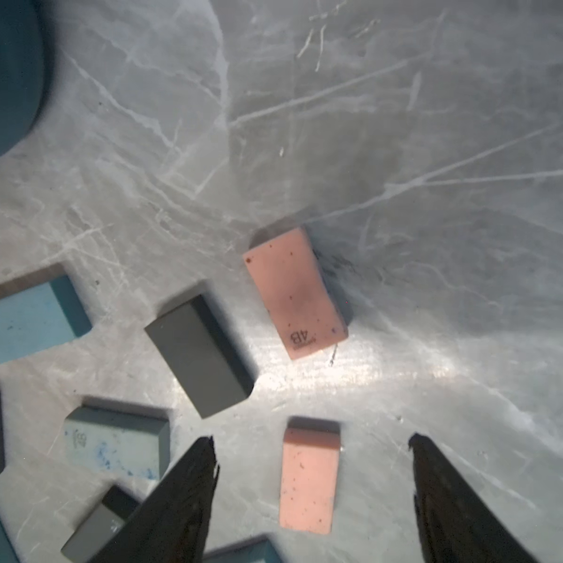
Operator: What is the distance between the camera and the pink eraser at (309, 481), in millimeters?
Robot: The pink eraser at (309, 481) sits about 139 mm away.
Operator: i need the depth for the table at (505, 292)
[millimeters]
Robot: Roughly 121 mm.
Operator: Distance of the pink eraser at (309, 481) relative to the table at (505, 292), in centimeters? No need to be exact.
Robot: Roughly 11 cm.
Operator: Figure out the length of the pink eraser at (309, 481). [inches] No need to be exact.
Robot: It's 2 in long.
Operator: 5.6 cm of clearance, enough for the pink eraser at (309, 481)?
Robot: Yes
